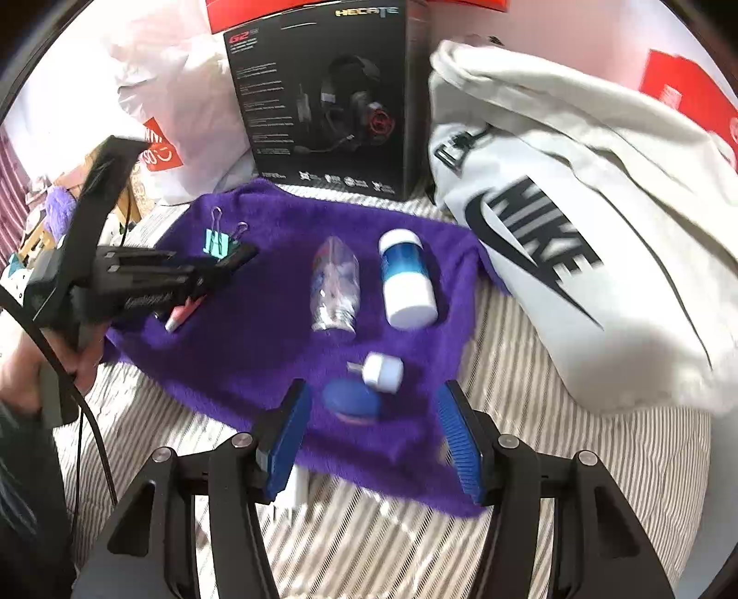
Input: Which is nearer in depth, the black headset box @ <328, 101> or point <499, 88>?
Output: Point <499, 88>.
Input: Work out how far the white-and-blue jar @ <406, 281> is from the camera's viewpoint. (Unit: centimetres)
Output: 19.7 centimetres.
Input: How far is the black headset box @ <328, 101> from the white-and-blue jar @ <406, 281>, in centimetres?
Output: 20.6 centimetres.
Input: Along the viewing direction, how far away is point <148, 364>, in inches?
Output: 7.7 inches.
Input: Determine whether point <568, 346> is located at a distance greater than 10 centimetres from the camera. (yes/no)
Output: Yes.
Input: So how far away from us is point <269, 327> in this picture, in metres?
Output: 0.220 metres.
